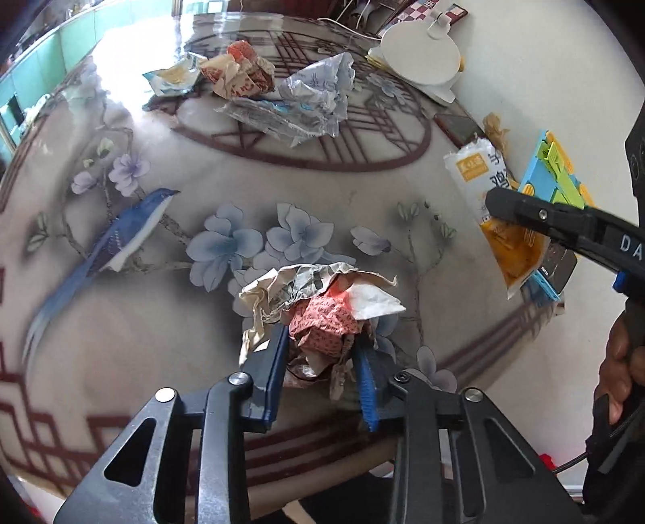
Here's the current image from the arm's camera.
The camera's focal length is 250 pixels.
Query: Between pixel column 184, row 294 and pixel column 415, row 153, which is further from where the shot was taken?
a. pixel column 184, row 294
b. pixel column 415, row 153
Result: b
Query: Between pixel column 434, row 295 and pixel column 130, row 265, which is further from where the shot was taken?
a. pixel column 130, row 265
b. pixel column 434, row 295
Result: b
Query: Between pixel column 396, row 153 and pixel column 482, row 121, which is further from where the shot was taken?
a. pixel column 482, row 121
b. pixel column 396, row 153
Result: a
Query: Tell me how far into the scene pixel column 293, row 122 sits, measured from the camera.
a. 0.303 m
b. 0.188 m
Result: b
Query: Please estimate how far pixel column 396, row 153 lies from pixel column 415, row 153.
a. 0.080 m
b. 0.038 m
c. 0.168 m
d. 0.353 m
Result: b
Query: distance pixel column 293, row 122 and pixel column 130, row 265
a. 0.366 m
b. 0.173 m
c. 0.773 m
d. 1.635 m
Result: b
